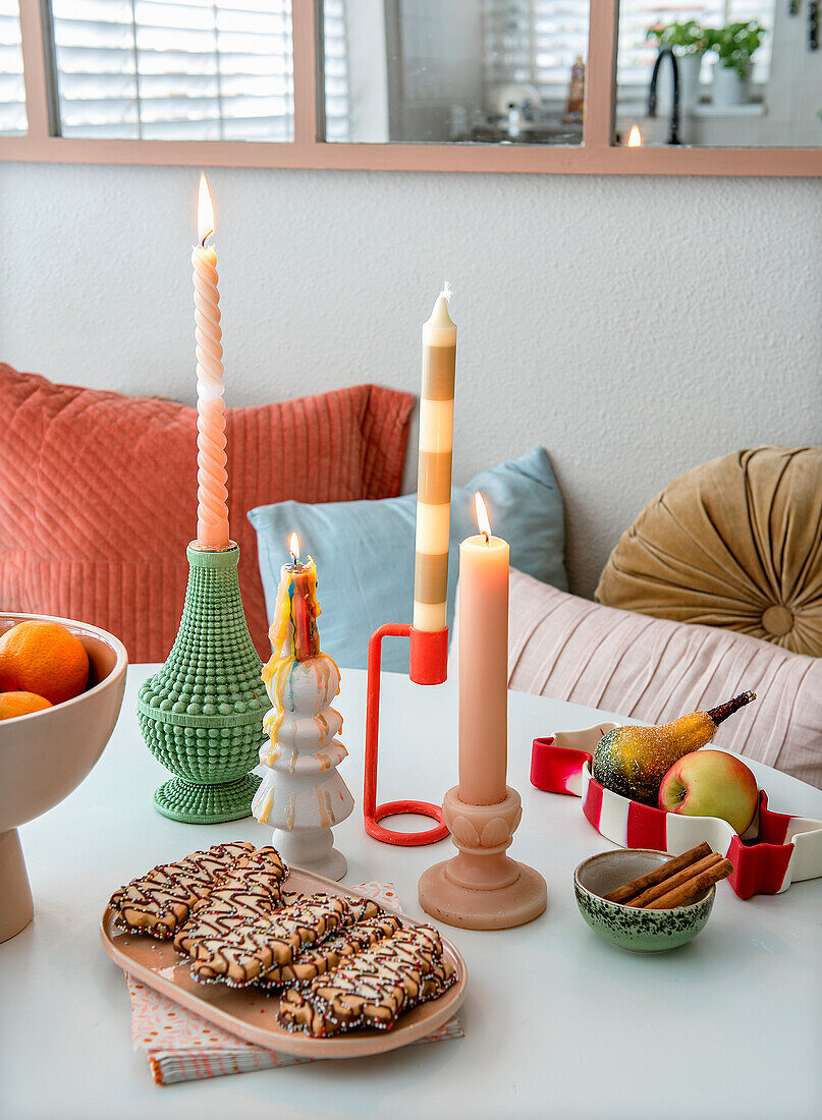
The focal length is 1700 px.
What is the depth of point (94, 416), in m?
2.15
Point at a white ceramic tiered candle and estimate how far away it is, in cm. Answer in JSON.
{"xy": [303, 734], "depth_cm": 118.5}
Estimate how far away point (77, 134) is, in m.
2.41
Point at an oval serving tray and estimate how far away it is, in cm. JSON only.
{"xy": [261, 1006], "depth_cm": 106.2}
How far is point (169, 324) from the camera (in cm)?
239.8
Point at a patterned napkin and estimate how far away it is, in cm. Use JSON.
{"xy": [213, 1044], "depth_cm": 104.3}
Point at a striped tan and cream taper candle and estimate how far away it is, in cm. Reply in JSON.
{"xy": [434, 468], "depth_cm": 114.7}
